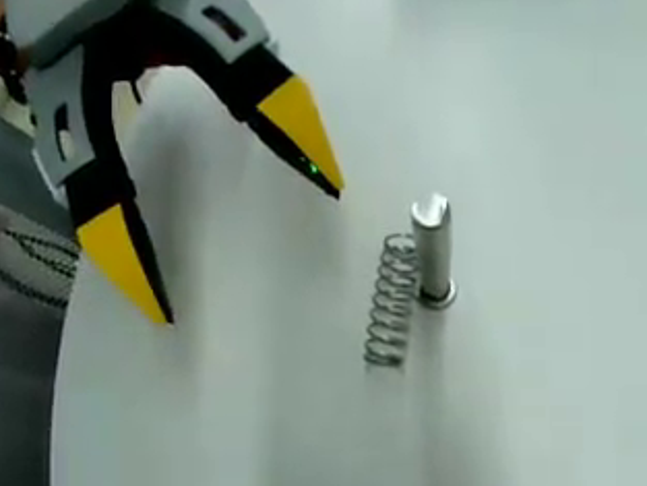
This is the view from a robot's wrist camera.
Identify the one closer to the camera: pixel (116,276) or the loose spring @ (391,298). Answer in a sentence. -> Pixel (116,276) is closest.
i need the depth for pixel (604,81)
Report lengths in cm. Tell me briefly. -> Maybe 21.4 cm.
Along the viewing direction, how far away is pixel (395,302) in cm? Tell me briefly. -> 16.9 cm.
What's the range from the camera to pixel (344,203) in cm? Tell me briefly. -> 20.5 cm from the camera.
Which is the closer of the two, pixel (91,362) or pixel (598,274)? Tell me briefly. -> Pixel (598,274), it seems.
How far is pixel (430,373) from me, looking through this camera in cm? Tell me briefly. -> Depth: 15.5 cm.
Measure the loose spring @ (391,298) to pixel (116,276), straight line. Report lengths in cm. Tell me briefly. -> Roughly 10.7 cm.
